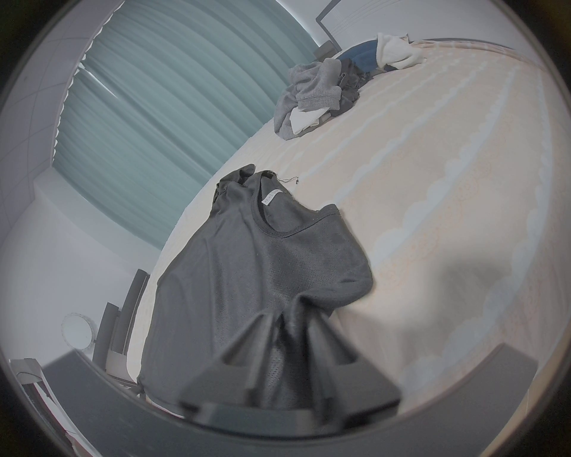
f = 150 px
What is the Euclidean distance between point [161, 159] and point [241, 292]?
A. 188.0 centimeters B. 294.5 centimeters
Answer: A
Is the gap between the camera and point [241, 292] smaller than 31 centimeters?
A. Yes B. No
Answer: A
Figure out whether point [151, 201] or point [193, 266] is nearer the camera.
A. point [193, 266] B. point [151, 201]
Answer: A
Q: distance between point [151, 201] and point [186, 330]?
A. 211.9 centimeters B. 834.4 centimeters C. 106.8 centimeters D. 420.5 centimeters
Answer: A
